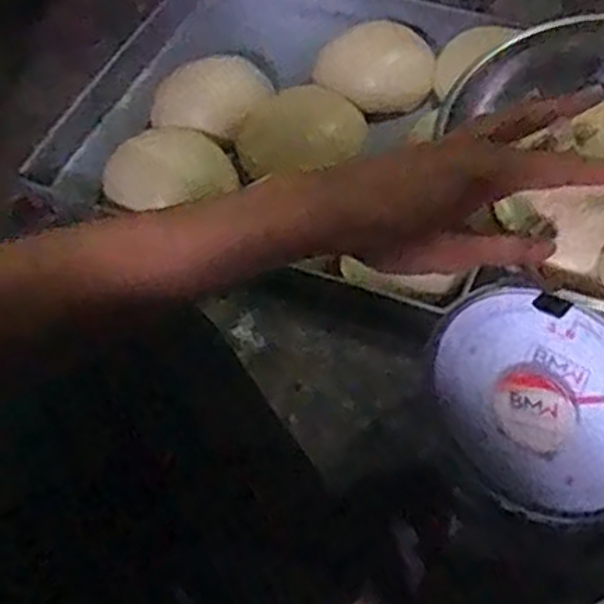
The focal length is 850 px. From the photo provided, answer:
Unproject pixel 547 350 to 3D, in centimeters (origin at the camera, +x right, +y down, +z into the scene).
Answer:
(18.2, 3.6, 61.9)

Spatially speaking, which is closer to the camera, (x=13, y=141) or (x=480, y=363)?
(x=480, y=363)

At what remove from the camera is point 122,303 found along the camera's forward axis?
42.9 cm

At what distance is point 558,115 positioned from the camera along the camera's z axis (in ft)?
1.51

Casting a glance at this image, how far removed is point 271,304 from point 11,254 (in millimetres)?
420

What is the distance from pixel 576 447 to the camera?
0.63 meters

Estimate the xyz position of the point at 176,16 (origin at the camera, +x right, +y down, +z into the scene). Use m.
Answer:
(-0.156, -0.357, 1.047)

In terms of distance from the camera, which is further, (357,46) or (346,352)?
(357,46)

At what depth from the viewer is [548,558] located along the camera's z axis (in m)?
0.65

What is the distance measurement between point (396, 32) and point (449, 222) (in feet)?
1.91

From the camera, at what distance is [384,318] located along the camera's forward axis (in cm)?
80.2

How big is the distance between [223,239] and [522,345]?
292 mm

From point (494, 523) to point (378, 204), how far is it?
348mm

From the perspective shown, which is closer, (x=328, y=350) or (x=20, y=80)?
(x=328, y=350)

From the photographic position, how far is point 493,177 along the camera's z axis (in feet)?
1.39

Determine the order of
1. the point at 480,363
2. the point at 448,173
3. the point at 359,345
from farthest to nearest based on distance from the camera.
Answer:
the point at 359,345 → the point at 480,363 → the point at 448,173

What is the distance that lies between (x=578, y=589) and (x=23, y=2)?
90.9cm

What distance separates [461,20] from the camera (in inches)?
38.49

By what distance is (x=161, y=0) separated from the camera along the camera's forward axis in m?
1.03

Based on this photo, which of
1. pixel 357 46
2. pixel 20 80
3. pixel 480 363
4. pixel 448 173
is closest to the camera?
pixel 448 173

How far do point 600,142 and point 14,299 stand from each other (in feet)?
1.08

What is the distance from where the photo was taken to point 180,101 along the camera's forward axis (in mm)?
966

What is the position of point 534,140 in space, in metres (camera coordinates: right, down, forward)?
(0.131, -0.091, 0.462)
